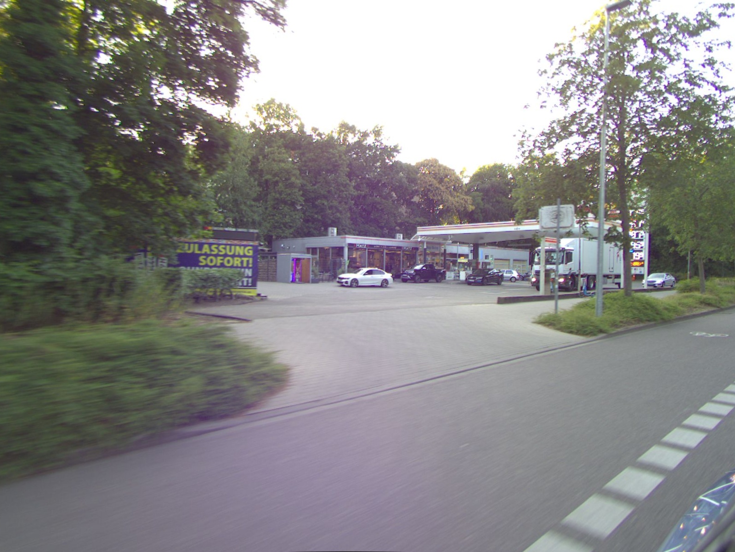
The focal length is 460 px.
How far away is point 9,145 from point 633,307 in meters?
16.9

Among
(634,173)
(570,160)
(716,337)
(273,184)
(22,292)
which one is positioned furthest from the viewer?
(273,184)

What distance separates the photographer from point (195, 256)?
70.3 ft

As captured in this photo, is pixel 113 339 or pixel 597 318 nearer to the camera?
pixel 113 339

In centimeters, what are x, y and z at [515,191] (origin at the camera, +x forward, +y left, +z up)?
(1796, -572, 316)

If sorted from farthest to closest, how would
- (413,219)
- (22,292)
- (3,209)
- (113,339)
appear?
(413,219)
(3,209)
(22,292)
(113,339)

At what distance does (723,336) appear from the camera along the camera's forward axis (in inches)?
439

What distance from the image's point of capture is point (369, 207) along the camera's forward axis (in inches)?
2704

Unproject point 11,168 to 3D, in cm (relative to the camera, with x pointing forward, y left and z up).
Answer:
(945, 764, 221)

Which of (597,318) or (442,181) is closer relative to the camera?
(597,318)

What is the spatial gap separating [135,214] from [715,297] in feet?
78.3

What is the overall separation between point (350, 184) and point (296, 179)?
28.5 ft

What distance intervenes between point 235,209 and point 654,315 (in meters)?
45.7

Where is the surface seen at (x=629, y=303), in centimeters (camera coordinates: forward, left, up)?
(1440, -802, -82)

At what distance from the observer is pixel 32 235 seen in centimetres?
964

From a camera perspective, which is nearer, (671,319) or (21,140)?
(21,140)

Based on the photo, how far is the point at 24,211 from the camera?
9684 mm

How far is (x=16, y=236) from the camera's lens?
942cm

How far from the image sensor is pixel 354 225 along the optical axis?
69844 millimetres

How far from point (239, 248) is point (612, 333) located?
54.3 ft

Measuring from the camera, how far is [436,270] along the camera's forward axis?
4549 cm

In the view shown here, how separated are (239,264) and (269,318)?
11104 millimetres

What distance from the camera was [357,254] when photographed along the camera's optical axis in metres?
65.2
